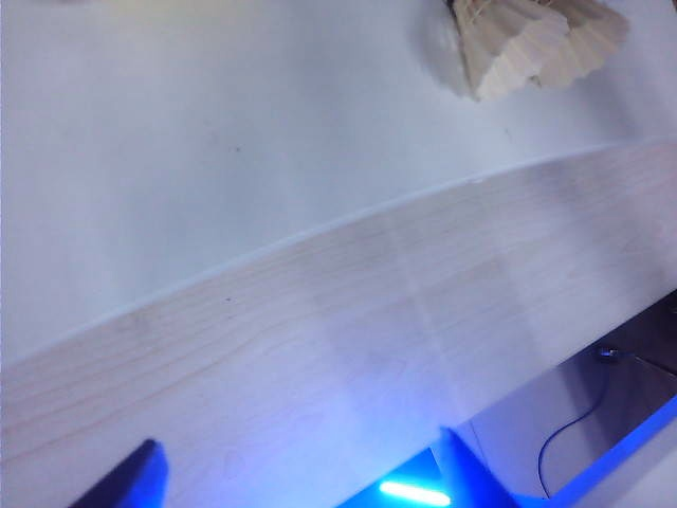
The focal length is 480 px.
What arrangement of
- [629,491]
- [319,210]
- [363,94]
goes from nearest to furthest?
1. [319,210]
2. [363,94]
3. [629,491]

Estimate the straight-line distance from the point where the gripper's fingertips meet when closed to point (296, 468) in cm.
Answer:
21.1

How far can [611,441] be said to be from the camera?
1331 mm

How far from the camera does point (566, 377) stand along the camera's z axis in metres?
1.31

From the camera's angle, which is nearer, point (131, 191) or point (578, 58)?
point (131, 191)

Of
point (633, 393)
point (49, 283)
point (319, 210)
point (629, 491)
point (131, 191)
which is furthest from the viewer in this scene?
point (633, 393)

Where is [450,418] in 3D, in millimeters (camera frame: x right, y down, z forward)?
(71, 113, 334)

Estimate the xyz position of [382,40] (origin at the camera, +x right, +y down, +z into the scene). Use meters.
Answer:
(0.021, -0.132, 0.297)

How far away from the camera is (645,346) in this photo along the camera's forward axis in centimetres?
145.7

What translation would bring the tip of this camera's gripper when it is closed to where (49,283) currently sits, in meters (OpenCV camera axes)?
(-0.115, -0.026, 0.106)

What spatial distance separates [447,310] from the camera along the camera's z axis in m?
0.35

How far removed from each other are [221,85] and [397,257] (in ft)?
0.54

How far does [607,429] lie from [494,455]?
39.6cm

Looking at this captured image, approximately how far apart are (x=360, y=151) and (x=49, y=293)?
16.9cm

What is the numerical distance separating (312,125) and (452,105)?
0.330 feet

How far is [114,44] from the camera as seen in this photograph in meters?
0.23

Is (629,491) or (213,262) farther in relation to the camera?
(629,491)

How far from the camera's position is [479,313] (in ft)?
1.18

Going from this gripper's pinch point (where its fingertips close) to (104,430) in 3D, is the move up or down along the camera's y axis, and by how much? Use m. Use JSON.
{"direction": "down", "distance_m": 0.052}

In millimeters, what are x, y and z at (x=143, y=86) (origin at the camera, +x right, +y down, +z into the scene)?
(-98, -81, 232)

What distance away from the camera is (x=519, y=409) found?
122.6 centimetres

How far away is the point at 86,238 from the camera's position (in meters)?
0.21

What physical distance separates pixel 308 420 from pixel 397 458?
0.07 metres

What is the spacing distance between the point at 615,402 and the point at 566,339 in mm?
1182

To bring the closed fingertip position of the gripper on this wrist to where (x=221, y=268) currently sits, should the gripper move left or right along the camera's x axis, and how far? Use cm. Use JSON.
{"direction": "left", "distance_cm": 5.1}

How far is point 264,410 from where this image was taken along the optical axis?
28.4cm
